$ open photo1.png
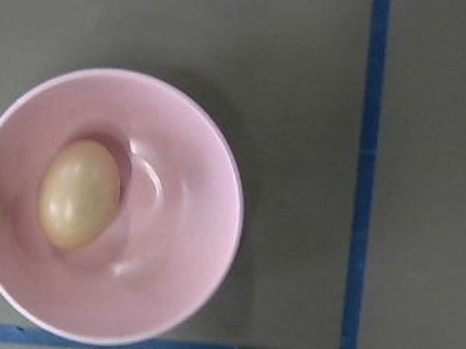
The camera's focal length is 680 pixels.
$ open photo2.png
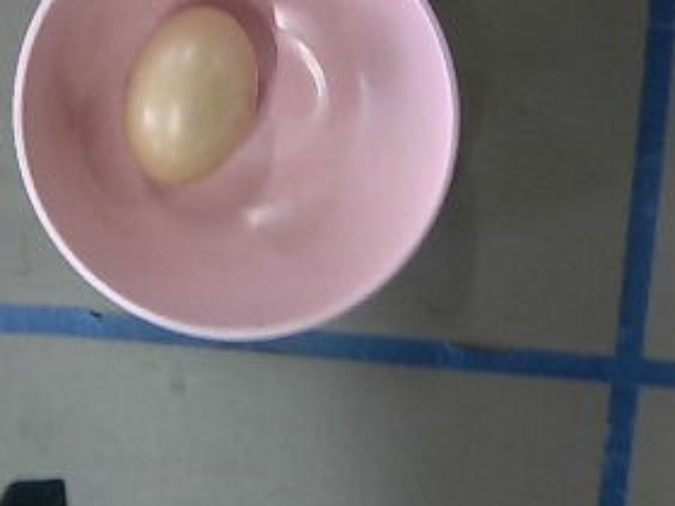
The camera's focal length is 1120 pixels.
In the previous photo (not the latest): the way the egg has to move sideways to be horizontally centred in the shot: right.
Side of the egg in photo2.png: left.
